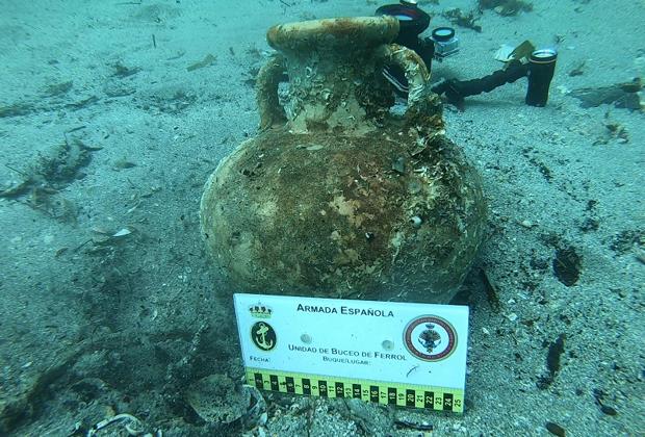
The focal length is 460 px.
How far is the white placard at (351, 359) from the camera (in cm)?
51.0
